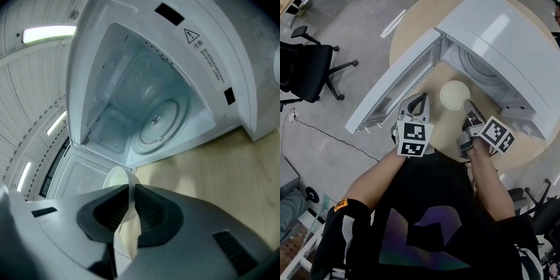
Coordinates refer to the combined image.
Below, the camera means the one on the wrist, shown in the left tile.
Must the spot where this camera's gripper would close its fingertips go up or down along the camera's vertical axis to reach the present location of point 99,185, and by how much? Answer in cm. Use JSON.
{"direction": "down", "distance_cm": 9.1}

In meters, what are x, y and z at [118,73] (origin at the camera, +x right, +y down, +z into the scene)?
(-0.069, -0.234, 0.242)

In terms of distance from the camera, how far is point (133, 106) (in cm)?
40.2

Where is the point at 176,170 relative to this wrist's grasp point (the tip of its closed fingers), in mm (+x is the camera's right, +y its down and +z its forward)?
(104, 15, 83)

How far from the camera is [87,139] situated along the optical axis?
24.7 cm

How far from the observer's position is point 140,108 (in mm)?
404

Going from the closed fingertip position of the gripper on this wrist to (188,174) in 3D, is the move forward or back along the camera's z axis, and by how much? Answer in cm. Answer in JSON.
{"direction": "forward", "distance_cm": 5.5}

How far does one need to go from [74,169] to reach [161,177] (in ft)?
0.85

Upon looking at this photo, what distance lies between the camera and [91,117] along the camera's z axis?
262mm

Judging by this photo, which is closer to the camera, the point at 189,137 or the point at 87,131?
the point at 189,137

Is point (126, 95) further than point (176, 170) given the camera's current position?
Yes

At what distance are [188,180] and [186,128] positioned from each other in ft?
0.36

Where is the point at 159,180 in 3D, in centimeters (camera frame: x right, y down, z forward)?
(5.5, 11.1, 21.1)

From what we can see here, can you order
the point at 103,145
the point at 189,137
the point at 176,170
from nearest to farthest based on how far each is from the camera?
the point at 189,137
the point at 176,170
the point at 103,145

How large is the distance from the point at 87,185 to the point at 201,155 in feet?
1.05

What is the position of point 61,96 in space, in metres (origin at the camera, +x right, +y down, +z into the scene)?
(-2.632, -1.564, 1.954)

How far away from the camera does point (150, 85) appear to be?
307 millimetres

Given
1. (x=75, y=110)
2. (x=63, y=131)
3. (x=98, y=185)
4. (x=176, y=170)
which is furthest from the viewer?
(x=63, y=131)

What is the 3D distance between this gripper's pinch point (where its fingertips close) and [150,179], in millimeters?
158

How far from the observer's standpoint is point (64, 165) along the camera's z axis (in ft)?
0.59

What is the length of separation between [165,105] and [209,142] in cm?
18.0

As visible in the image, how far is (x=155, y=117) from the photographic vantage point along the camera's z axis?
11.49 inches

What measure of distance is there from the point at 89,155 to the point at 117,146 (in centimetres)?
11.1

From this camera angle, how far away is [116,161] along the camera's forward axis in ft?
0.93

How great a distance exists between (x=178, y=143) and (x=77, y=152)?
11.07 inches

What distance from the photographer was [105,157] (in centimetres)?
26.4
